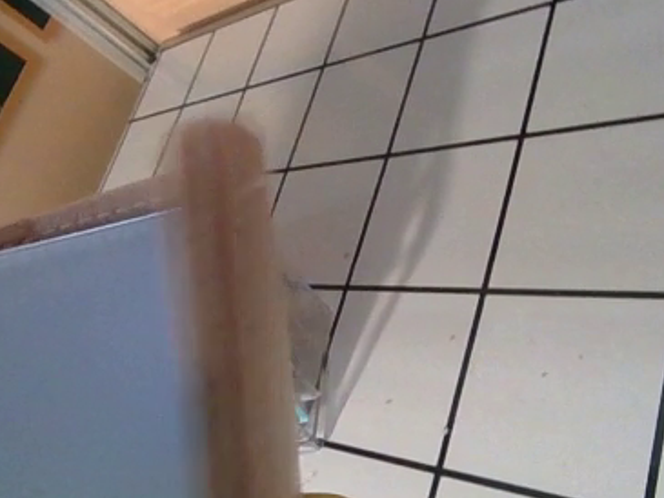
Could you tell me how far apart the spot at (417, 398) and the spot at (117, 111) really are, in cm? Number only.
63.7
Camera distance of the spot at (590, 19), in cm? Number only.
44.4
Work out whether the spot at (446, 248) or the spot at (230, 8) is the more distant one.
spot at (230, 8)
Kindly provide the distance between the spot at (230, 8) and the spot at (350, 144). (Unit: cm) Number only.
33.8
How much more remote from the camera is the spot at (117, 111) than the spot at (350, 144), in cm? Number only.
35.2
